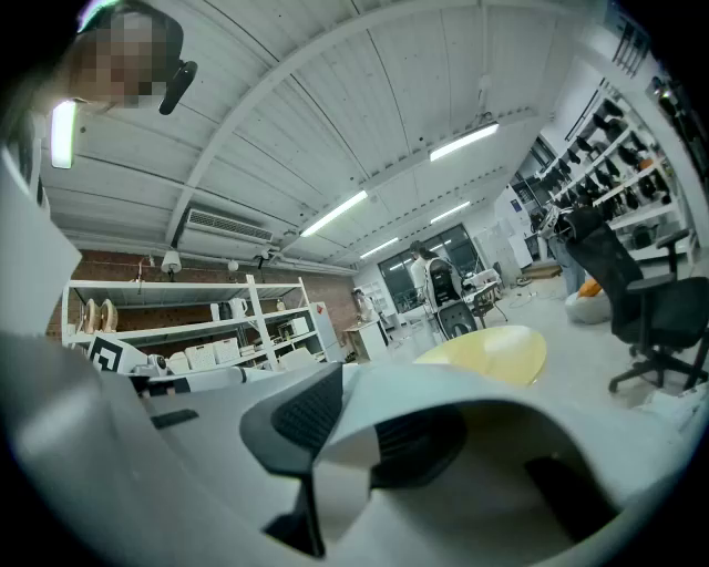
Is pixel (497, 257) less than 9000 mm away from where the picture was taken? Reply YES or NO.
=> YES
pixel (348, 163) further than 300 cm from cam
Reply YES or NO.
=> NO
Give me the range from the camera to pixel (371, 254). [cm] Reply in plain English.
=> Pixel (371, 254) has a depth from the camera of 495.9 cm.
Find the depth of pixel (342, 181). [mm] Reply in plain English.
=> The distance between the lens and pixel (342, 181) is 2276 mm.
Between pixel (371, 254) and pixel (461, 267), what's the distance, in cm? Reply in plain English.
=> Between pixel (371, 254) and pixel (461, 267), the distance is 280.4 cm.
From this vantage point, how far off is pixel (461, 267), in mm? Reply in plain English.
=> The distance between the lens and pixel (461, 267) is 4573 mm.
